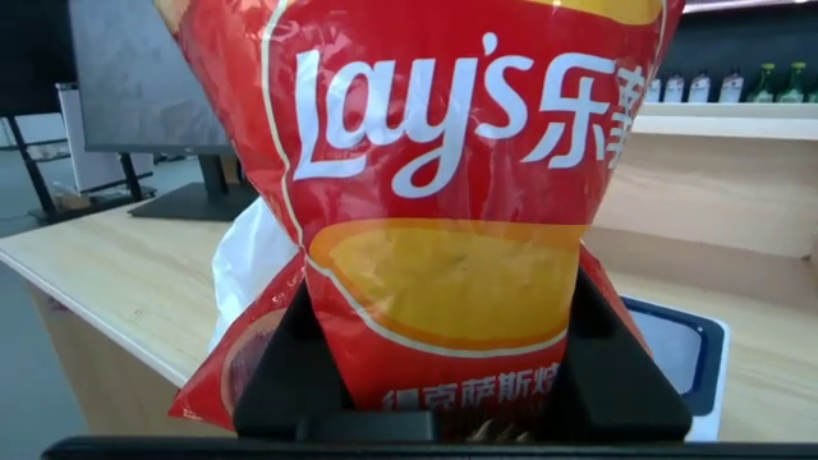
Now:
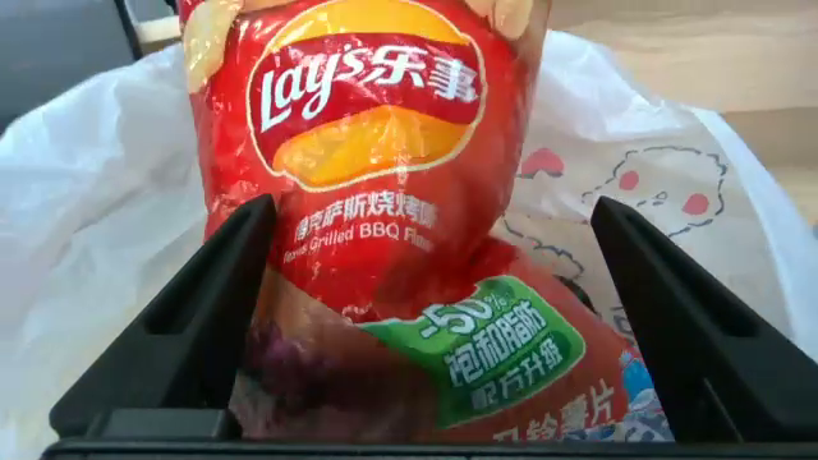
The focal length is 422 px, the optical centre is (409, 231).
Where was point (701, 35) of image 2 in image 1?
[683, 188]
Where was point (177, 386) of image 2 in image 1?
on the gripper
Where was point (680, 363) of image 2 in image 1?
on the gripper
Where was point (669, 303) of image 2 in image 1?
on the gripper
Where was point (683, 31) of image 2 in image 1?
[670, 183]
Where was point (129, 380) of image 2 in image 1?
on the gripper
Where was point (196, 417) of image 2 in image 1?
on the gripper
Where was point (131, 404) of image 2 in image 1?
on the gripper
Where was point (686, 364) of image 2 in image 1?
on the gripper
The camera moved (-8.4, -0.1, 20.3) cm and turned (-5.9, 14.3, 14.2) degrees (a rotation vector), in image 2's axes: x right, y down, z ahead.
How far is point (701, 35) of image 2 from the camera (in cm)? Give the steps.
In image 1: (683, 188)
Lens distortion: small
With the camera's turn undone = (683, 188) rotated by (5.9, -14.3, -14.2) degrees = (535, 103)
Shift in x = 535 - 701 = -166 px
Pixels from centre = 535 - 409 = 126 px
Depth = (focal length * move right - pixels from centre * move ahead) / shift = (422 * (-8.4) - 126 * 20.3) / (-166) = (-3544.8 - 2557.8) / (-166) = -6102.6 / (-166) = 36.8 cm
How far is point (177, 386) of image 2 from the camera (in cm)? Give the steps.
In image 1: it moves with the camera, so can't triangulate
Depth by eye ~ 6.7 cm
